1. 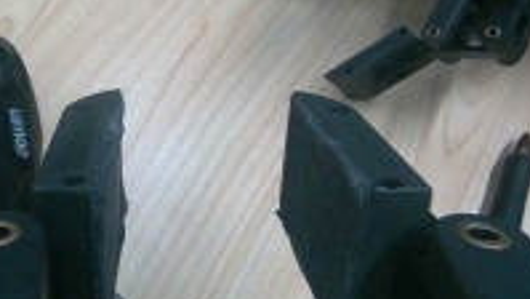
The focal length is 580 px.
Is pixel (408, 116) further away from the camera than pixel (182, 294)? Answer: yep
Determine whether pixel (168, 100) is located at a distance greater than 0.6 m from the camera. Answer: nope
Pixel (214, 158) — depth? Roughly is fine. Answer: about 0.25 m
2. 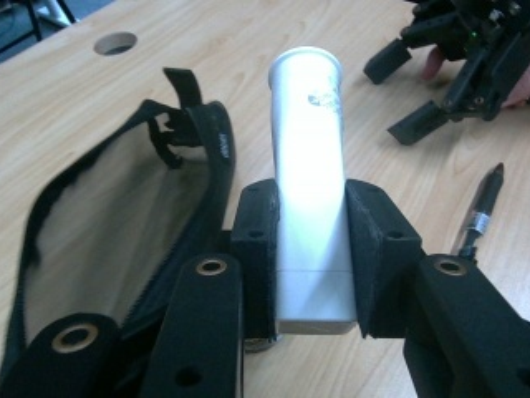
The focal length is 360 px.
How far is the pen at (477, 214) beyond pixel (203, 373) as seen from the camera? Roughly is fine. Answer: about 0.19 m
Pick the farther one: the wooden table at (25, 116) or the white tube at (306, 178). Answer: the wooden table
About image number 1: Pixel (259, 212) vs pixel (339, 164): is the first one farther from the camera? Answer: yep
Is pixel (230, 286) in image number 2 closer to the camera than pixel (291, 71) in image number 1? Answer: yep
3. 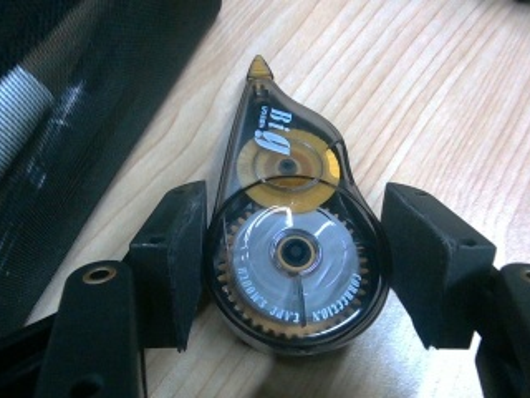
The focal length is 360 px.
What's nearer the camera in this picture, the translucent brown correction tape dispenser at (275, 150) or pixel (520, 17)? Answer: the translucent brown correction tape dispenser at (275, 150)
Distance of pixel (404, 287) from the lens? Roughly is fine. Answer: about 0.09 m
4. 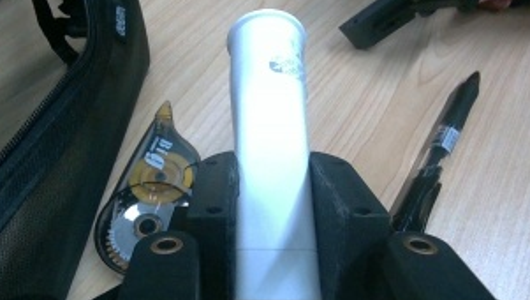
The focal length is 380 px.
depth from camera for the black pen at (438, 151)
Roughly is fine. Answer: about 0.21 m
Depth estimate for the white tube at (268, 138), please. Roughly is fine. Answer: about 0.11 m
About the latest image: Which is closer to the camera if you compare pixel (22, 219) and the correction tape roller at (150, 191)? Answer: pixel (22, 219)
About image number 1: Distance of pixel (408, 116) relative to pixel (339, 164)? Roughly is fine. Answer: about 0.20 m
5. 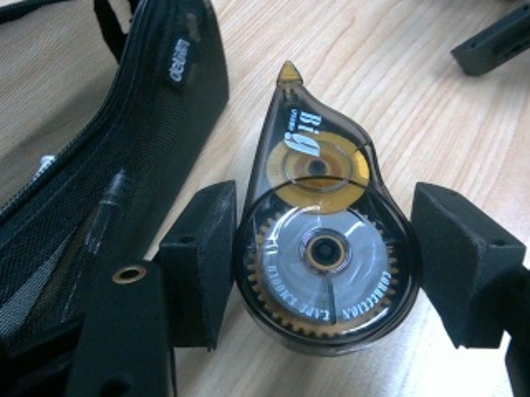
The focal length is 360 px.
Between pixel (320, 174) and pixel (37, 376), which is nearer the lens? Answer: pixel (37, 376)
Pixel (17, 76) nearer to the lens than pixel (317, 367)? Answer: nope
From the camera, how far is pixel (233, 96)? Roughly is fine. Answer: about 0.20 m
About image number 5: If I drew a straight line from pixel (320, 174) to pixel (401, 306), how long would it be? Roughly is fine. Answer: about 0.04 m
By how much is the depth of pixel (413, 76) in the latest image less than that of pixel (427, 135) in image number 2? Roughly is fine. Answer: 0.09 m
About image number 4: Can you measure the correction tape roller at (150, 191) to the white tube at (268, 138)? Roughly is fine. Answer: about 0.08 m
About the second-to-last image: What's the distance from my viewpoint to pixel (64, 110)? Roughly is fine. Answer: about 0.12 m
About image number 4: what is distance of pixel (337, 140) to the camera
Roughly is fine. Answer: about 0.22 m
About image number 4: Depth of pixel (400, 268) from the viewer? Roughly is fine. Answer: about 0.07 m
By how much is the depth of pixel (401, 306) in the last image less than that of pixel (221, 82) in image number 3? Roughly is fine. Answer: 0.06 m
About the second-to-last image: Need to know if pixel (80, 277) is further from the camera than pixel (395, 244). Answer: yep
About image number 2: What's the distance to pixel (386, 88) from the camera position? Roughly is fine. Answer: about 0.34 m
